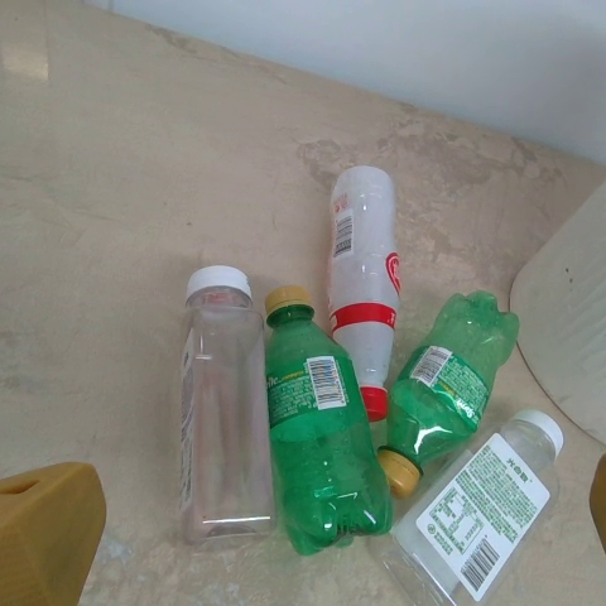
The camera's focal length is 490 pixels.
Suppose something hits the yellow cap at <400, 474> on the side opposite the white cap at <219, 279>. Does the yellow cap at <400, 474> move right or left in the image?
left
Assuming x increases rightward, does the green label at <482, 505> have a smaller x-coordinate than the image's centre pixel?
no
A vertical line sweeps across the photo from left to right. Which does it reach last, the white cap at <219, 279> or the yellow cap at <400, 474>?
the yellow cap
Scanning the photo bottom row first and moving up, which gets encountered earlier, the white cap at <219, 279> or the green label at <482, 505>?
the green label
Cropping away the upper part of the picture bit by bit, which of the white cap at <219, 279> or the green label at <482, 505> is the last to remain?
the green label
